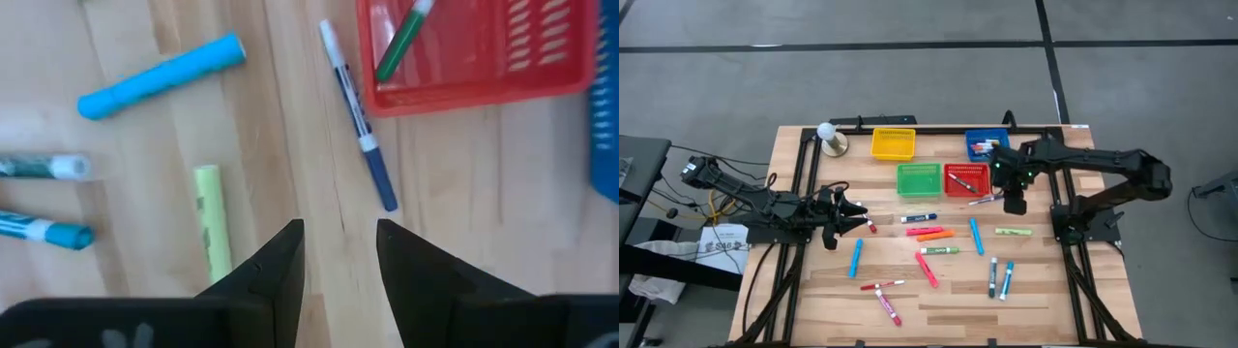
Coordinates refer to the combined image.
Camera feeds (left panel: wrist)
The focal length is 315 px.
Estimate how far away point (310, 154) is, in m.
0.23
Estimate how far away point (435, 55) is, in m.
0.21
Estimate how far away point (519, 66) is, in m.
0.20
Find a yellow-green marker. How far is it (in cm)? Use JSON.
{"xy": [212, 233], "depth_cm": 22.5}
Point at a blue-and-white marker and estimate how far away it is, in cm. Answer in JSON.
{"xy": [359, 121], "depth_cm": 21.1}
